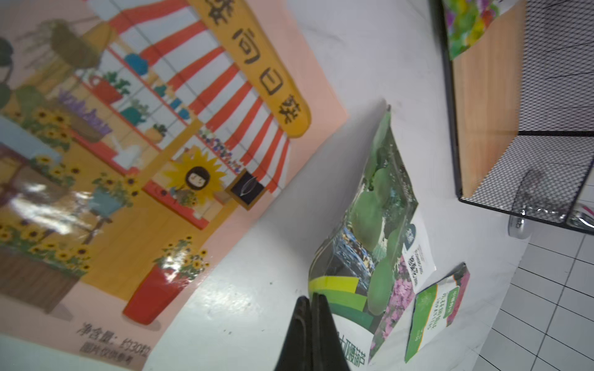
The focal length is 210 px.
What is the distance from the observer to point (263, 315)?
0.146 m

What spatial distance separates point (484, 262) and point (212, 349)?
0.555m

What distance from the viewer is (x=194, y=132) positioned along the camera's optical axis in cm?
9.8

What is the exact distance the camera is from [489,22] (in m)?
0.175

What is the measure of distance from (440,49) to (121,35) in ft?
0.765

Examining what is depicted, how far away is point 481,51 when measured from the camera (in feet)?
0.689

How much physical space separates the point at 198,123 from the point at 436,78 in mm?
214

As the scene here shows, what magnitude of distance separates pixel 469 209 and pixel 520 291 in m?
0.550

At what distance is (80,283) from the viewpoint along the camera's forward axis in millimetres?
87

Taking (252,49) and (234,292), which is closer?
(252,49)

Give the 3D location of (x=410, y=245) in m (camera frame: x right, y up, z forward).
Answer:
(0.128, -0.067, 0.244)

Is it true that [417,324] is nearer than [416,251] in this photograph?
No

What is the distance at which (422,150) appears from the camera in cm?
21.0

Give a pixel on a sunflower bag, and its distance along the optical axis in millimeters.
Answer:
(129, 160), 87 millimeters

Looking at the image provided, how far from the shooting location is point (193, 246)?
110 mm

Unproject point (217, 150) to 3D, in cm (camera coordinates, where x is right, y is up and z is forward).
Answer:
(-4.2, 1.6, 10.5)

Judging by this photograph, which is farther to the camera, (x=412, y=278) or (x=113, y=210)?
(x=412, y=278)

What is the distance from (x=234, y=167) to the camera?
0.368 ft
